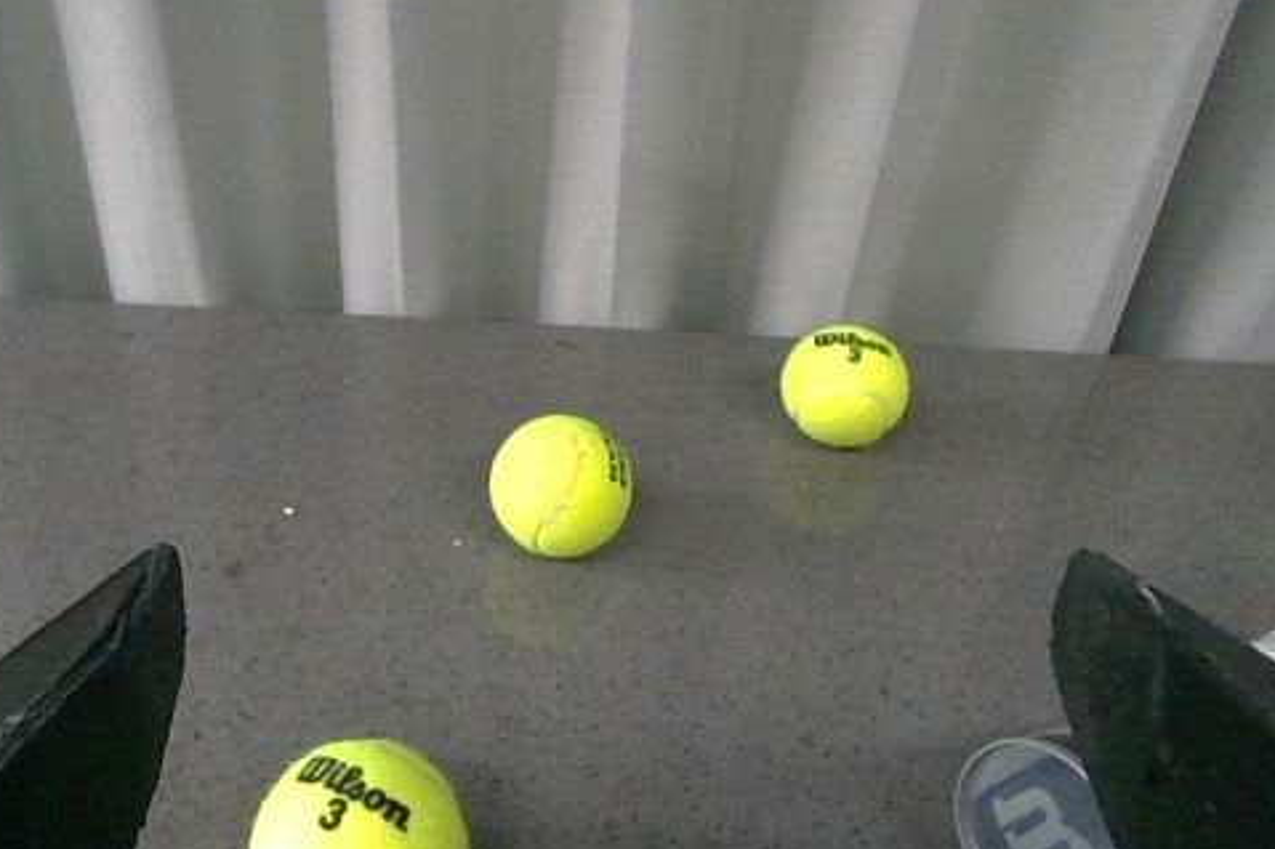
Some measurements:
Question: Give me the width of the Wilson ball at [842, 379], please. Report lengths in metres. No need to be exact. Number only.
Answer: 0.07

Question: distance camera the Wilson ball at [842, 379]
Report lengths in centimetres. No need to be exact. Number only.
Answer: 57

